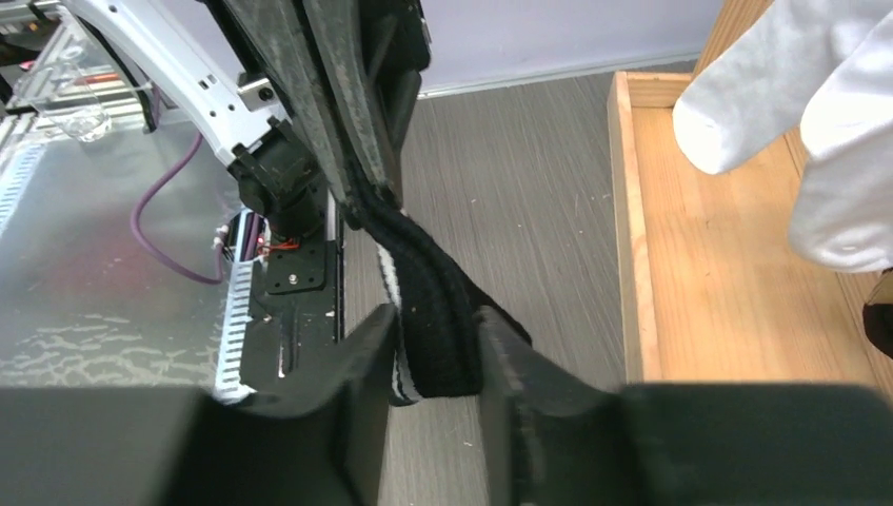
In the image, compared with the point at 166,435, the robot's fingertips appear higher.
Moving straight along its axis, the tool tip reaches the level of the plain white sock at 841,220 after 12.8 cm.
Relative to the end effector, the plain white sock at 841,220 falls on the right.
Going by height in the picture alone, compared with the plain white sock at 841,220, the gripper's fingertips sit lower.
